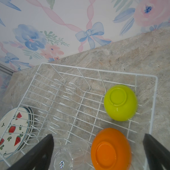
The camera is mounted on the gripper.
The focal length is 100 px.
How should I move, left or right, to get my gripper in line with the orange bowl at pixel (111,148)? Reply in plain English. To center on the orange bowl at pixel (111,148), the arm must translate right.
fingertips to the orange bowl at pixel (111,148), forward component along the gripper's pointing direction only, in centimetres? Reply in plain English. Projected onto the approach axis, the distance from the fingertips to the orange bowl at pixel (111,148) comes to 8.1 cm.
